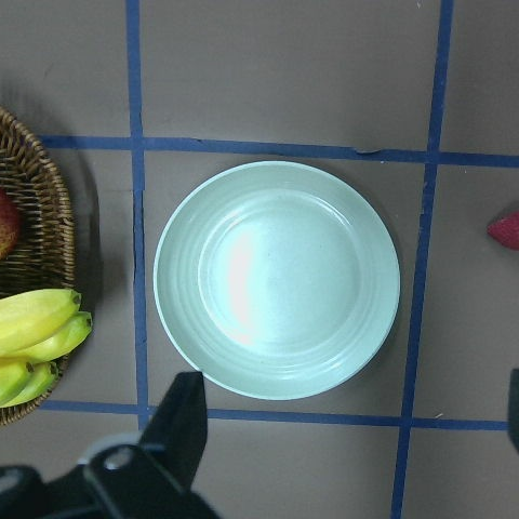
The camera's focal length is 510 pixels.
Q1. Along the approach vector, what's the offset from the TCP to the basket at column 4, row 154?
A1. roughly 0.254 m

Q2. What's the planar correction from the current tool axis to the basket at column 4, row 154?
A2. 0.267 m left, then 0.069 m up

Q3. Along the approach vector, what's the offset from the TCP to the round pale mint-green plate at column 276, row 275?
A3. roughly 0.263 m

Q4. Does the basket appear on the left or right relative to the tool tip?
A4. left

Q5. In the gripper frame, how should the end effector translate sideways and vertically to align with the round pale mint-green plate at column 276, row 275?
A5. 0.054 m left, then 0.030 m down

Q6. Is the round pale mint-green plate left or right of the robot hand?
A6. left

